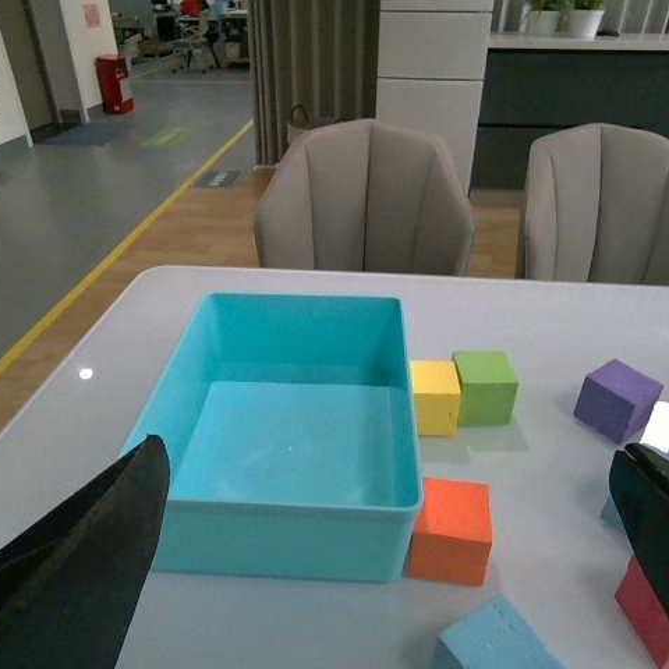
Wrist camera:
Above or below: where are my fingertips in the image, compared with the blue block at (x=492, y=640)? Above
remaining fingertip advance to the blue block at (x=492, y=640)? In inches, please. 5.4 in
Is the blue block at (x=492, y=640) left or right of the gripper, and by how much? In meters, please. Right 0.094 m
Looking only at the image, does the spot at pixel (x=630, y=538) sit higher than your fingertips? No
